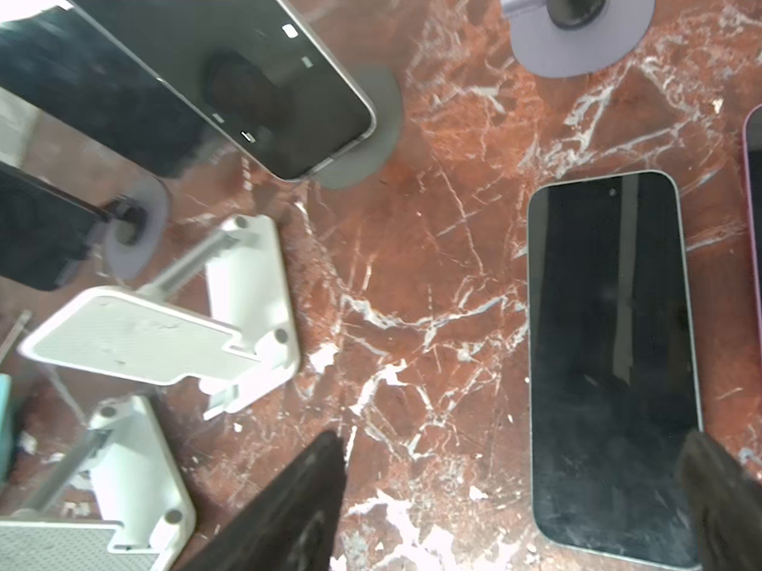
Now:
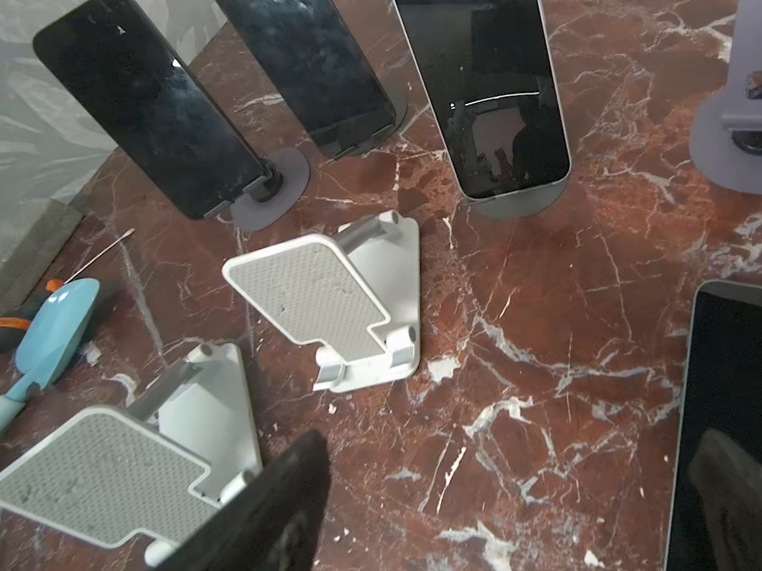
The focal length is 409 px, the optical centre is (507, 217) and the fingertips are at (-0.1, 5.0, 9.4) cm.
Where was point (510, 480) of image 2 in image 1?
[397, 443]
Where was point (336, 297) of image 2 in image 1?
[166, 334]
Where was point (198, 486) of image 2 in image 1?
[120, 543]
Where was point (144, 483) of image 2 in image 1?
[56, 562]
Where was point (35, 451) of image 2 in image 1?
out of view
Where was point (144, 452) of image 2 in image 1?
[37, 539]
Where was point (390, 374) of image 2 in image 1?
[275, 379]
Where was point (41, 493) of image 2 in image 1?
out of view
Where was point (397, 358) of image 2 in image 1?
[272, 363]
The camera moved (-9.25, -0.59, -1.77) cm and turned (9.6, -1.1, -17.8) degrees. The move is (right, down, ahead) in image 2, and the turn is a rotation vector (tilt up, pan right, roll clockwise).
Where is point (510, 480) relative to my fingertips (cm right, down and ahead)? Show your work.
Match in image 1: (397, 443)
Lens distortion: small
Corrected for the turn = (397, 443) rotated by (-9.6, 1.1, 17.8) degrees = (313, 489)
Shift in x = 313 − 510 = -197 px
Pixels from centre = 313 − 507 = -194 px
Depth = (focal length × move right − pixels from centre × move ahead) ÷ shift = (409 × (-9.25) − (-194) × (-1.77)) ÷ (-197) = (-3783.25 − 343.38) ÷ (-197) = -4126.63 ÷ (-197) = 20.9 cm
Right of the camera ≈ 0.2 cm
Down from the camera ≈ 12.6 cm
From the fingertips = (right, down, depth) − fingertips = (0.2, 12.6, 20.9) − (-0.1, 5.0, 9.4) = (0.3, 7.6, 11.5) cm
Would the fingertips close on that exact spot? no
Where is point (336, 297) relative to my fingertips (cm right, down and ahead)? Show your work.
Match in image 1: (166, 334)
Lens distortion: small
Corrected for the turn = (166, 334) rotated by (-9.6, 1.1, 17.8) degrees = (135, 294)
Shift in x = 135 − 336 = -201 px
Pixels from centre = 135 − 507 = -372 px
Depth = (focal length × move right − pixels from centre × move ahead) ÷ shift = (409 × (-9.25) − (-372) × (-1.77)) ÷ (-201) = (-3783.25 − 658.44) ÷ (-201) = -4441.69 ÷ (-201) = 22.1 cm
Right of the camera ≈ -9.2 cm
Down from the camera ≈ 4.0 cm
From the fingertips = (right, down, depth) − fingertips = (-9.2, 4.0, 22.1) − (-0.1, 5.0, 9.4) = (-9.1, -1.0, 12.7) cm
Would the fingertips close on that exact spot? no
